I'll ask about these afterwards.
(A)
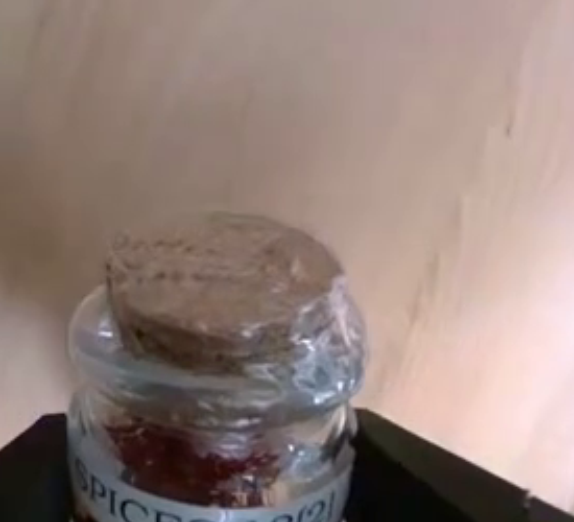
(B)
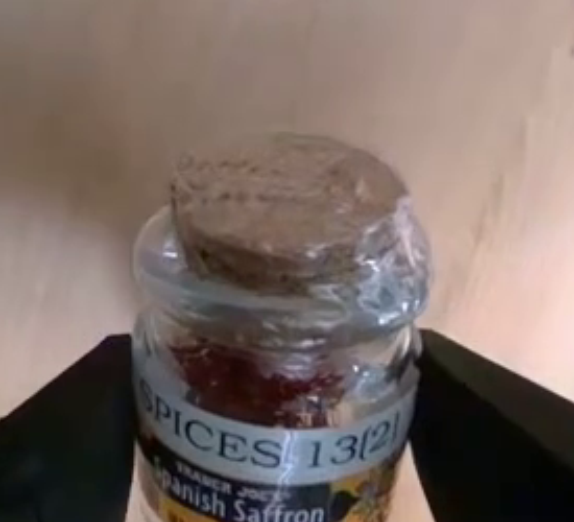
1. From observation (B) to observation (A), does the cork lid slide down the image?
yes
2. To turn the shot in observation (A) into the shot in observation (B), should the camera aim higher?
no
